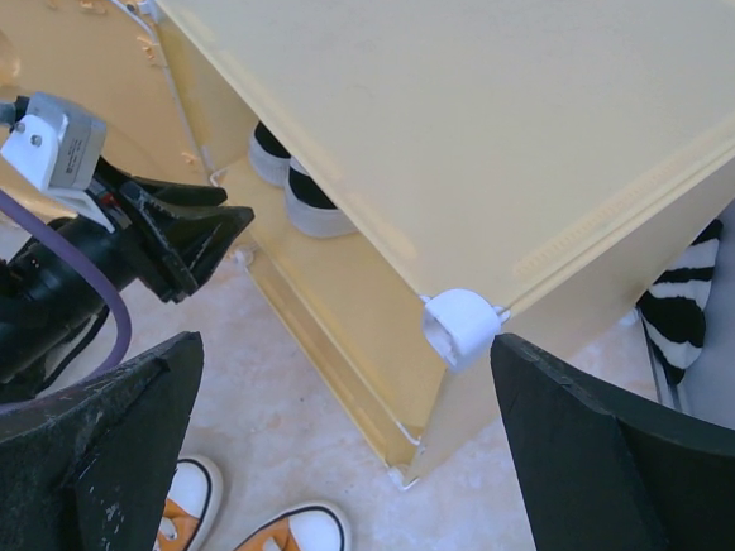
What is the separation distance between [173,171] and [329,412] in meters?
0.31

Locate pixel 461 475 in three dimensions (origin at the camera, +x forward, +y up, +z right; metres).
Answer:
(0.518, -0.209, 0.097)

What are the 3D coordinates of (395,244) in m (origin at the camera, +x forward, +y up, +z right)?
(0.232, 0.014, 0.013)

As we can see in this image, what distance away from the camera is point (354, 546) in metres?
0.48

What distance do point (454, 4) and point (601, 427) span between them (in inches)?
13.08

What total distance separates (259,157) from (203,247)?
6.32 inches

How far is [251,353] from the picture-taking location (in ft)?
1.92

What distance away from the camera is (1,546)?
0.07 m

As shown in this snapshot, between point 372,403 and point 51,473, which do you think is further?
point 372,403

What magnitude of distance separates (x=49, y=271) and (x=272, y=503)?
32.5cm

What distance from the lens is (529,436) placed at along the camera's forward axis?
0.12m

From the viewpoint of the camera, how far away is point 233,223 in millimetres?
386

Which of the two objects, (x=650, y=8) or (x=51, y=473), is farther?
(x=650, y=8)

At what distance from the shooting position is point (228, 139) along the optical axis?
0.50 metres

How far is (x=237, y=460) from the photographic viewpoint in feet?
1.70

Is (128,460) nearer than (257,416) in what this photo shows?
Yes

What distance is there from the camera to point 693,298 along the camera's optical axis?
59.5 centimetres

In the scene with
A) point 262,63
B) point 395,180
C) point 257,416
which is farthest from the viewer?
point 257,416

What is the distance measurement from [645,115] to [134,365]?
29.1cm

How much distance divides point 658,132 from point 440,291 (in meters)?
0.16

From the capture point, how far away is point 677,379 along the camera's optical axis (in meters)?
0.60

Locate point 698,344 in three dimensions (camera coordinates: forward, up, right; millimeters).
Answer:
(597, -83, 398)

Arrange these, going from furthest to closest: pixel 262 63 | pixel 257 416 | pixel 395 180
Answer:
pixel 257 416, pixel 262 63, pixel 395 180
